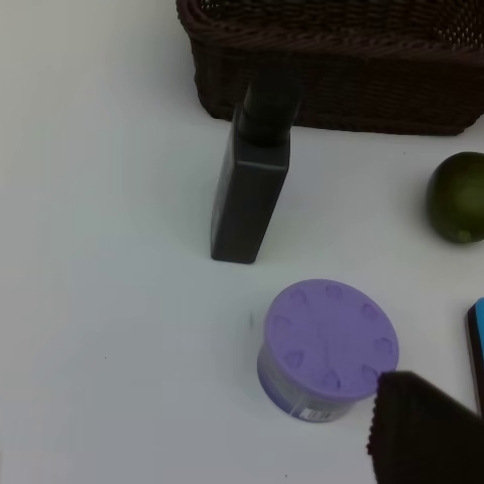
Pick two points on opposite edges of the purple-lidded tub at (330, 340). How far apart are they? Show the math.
True size ≈ 8.5 cm
Opposite edges: (275, 404), (366, 296)
Size in the image = sqrt((366 - 275)^2 + (404 - 296)^2) = 141 px
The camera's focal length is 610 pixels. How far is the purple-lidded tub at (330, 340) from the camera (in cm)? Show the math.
Distance = focal length * true size / size in the image = 610 * 8.5 / 141 = 36.8 cm
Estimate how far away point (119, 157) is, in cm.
49.8
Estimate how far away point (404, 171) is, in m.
0.513
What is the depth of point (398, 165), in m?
0.517
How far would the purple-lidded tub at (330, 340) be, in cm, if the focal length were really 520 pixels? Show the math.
Distance = focal length * true size / size in the image = 520 * 8.5 / 141 = 31.3 cm
